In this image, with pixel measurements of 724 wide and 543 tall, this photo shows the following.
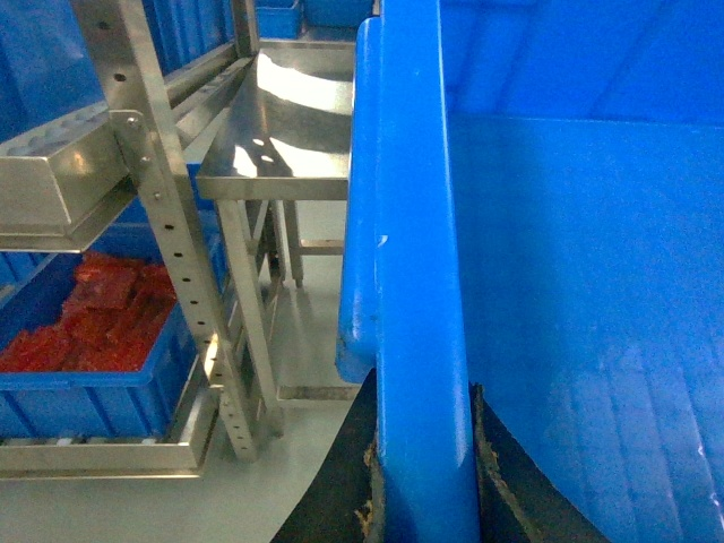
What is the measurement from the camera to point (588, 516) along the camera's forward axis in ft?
0.663

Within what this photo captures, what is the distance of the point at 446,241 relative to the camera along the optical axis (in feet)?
0.283

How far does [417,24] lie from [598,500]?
0.695 feet

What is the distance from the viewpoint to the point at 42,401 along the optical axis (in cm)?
73.7

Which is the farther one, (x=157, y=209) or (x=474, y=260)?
(x=157, y=209)

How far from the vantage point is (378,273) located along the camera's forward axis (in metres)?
0.084

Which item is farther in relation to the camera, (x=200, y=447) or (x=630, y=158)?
(x=200, y=447)

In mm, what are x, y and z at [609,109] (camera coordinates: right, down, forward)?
(160, -117, 307)

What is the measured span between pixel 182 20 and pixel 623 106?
30.21 inches

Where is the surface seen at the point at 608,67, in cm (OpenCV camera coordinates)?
(14.4, -13.1, 27.8)

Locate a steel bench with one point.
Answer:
(287, 137)

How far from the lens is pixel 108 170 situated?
1.663 ft

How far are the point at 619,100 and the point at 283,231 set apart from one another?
3.980 feet

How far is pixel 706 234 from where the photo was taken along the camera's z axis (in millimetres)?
280

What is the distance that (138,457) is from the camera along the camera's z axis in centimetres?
79.4

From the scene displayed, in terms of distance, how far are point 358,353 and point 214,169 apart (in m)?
0.647

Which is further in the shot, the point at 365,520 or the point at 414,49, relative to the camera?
the point at 414,49

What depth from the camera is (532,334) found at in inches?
9.68
